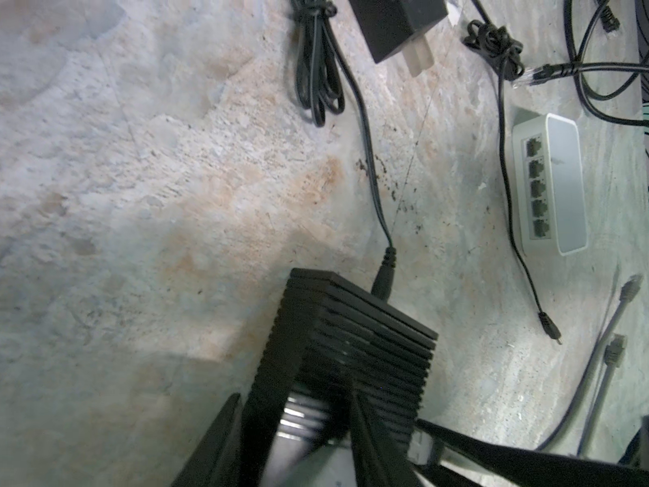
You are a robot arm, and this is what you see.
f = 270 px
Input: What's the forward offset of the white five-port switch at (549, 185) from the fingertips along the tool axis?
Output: 14.2 cm.
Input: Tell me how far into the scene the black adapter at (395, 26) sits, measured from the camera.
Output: 13.0 cm.
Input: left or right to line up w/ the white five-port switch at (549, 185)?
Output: Right.
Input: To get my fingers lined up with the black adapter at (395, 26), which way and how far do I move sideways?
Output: 5.1 cm to the right.
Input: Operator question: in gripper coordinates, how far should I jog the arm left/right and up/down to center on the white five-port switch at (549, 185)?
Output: 19.7 cm to the right and 3.6 cm up.
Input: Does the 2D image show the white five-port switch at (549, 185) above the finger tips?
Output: Yes.
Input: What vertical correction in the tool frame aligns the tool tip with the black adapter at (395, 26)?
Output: 11.9 cm up.
